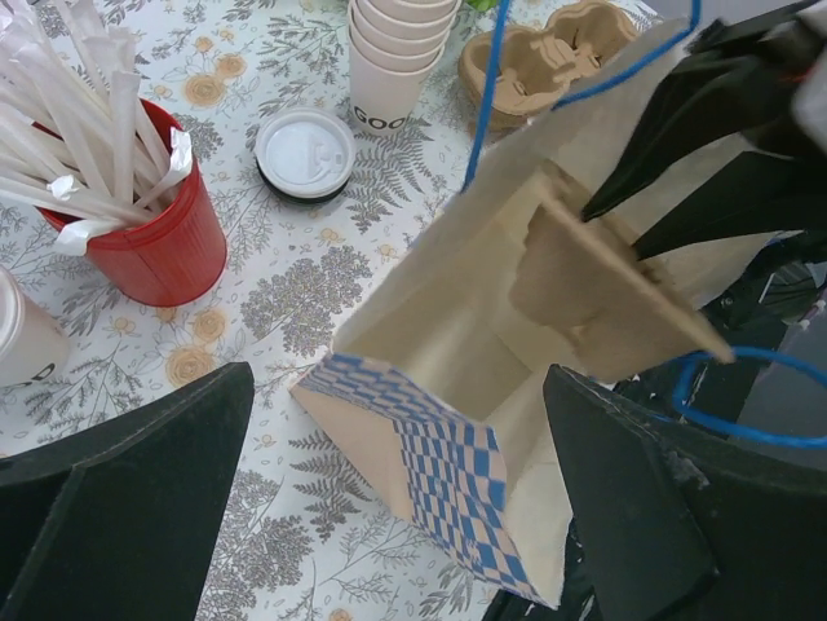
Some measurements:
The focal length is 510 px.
What's the actual width across the white lid at x=305, y=148 in cm? Answer in JSON.
Answer:
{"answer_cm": 9.4}
Calculate the distance from the red cup at x=164, y=261 to the white lid at x=305, y=148. Report lengths in cm. Answer in JSON.
Answer:
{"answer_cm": 18.9}
